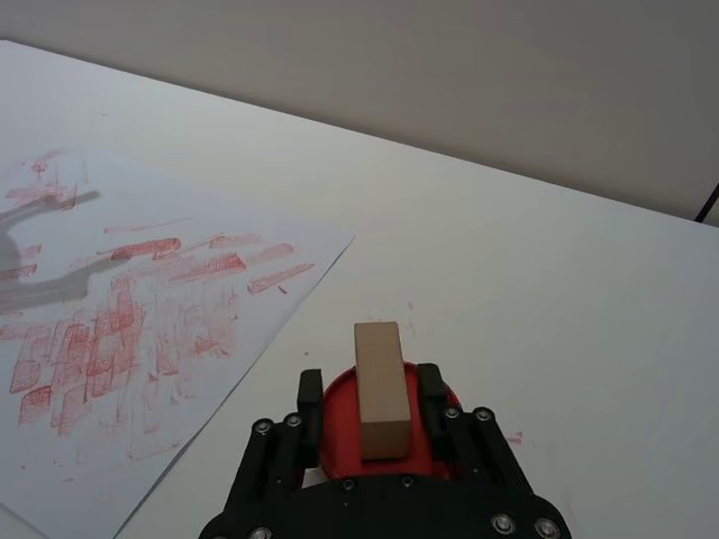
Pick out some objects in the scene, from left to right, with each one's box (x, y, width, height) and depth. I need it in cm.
white paper sheet: [0, 150, 352, 389], 24.2 cm
red round ink pad: [320, 363, 130, 116], 14.4 cm
wooden block: [355, 322, 56, 137], 13.5 cm

